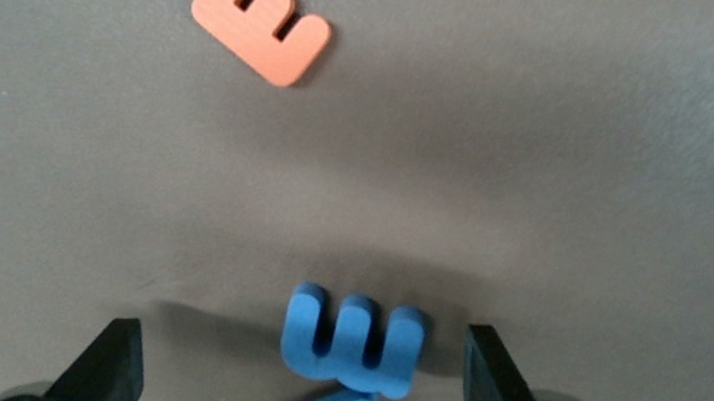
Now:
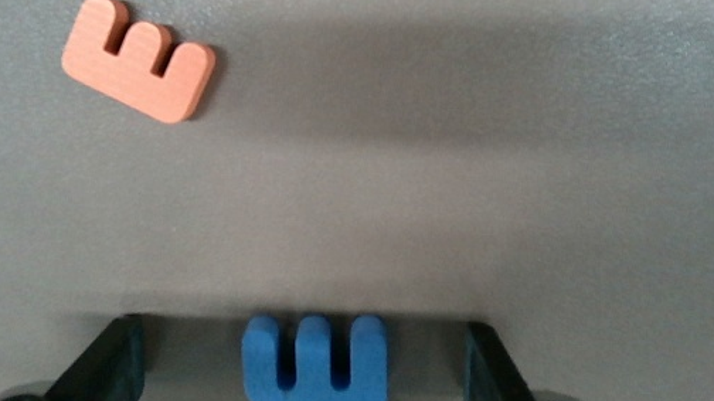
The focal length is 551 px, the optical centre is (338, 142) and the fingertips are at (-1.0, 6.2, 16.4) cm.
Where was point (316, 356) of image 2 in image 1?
[355, 332]
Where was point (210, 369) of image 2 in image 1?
[251, 320]
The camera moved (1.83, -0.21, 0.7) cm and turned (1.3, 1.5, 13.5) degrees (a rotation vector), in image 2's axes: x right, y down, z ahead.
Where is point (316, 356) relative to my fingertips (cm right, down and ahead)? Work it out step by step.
In image 1: (355, 332)
Lens distortion: small
Corrected for the turn = (355, 332) rotated by (-1.3, -1.5, -13.5) degrees = (386, 338)
Disparity in x = 386 - 316 = 70 px
Pixels from centre = 386 - 338 = 48 px
Depth = (focal length × move right - pixels from centre × move ahead) / disparity = (551 × 1.83 - 48 × 0.7) / 70 = (1008.33 - 33.6) / 70 = 974.73 / 70 = 13.9 cm
Right of the camera = (x - centre x) × depth / focal length = (316 - 338) × 13.9 / 551 = -0.6 cm
Down from the camera = (y - centre y) × depth / focal length = (356 - 142) × 13.9 / 551 = 5.4 cm
From the fingertips = (right, down, depth) - fingertips = (-0.6, 5.4, 13.9) - (-1.0, 6.2, 16.4) = (0.4, -0.8, -2.5) cm
If I closed now, would that point be between the fingertips? maybe
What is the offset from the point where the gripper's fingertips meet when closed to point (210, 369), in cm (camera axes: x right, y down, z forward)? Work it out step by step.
In image 1: (251, 320)
Lens distortion: small
Corrected for the turn = (251, 320) rotated by (-1.3, -1.5, -13.5) degrees = (282, 352)
Disparity in x = 282 - 210 = 72 px
Pixels from centre = 282 - 338 = -56 px
Depth = (focal length × move right - pixels from centre × move ahead) / disparity = (551 × 1.83 - (-56) × 0.7) / 72 = (1008.33 - (-39.2)) / 72 = 1047.53 / 72 = 14.5 cm
Right of the camera = (x - centre x) × depth / focal length = (210 - 338) × 14.5 / 551 = -3.4 cm
Down from the camera = (y - centre y) × depth / focal length = (369 - 142) × 14.5 / 551 = 6.0 cm
From the fingertips = (right, down, depth) - fingertips = (-3.4, 6.0, 14.5) - (-1.0, 6.2, 16.4) = (-2.4, -0.2, -1.9) cm
If I closed now, would that point be between the fingertips? maybe
